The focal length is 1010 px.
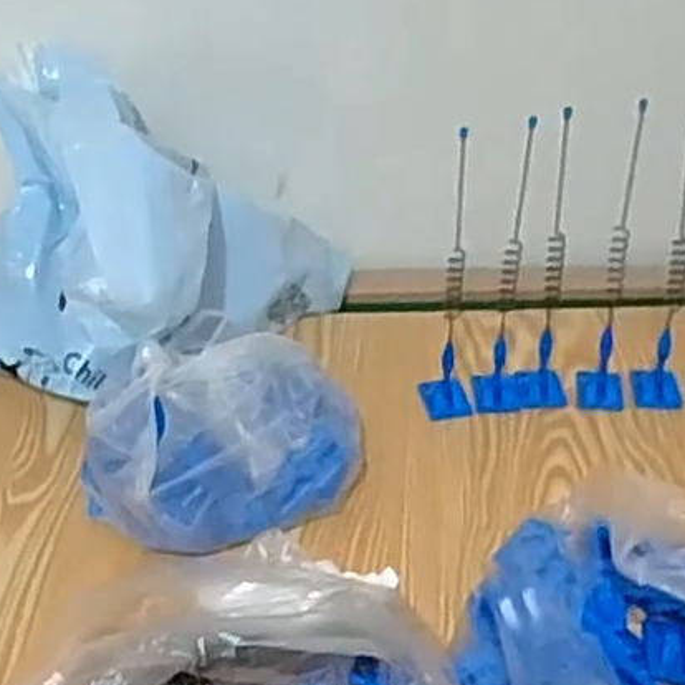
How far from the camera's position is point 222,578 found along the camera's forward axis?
2.046 feet

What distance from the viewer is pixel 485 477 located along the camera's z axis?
0.754 metres

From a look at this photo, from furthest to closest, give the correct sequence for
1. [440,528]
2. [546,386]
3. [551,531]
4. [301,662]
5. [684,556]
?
[546,386]
[440,528]
[551,531]
[684,556]
[301,662]

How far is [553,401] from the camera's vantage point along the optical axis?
82.0cm

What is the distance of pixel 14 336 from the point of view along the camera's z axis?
0.842 meters

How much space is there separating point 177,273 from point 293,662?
1.094ft

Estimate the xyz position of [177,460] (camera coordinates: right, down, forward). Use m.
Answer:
(-0.108, 0.077, 0.652)

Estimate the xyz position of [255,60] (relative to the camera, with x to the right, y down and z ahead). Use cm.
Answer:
(-12.3, -38.5, 142.9)

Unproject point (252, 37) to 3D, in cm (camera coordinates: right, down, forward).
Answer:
(-12.6, -41.1, 141.3)

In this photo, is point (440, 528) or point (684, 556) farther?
point (440, 528)

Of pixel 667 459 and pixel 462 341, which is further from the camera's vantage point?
pixel 462 341

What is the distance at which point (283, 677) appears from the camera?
47.7 centimetres

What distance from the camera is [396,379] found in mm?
840

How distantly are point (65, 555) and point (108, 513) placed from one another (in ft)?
0.137

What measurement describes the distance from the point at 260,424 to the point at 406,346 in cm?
21.7

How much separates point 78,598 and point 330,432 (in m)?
0.205

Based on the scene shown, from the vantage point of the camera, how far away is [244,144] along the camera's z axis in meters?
1.457

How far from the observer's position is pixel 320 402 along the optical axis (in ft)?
2.377

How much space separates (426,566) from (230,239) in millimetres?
316

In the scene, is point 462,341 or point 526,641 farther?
point 462,341

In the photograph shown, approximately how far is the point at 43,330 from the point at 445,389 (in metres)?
0.337

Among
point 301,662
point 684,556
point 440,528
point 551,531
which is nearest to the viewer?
point 301,662

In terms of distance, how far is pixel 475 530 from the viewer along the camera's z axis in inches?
28.01
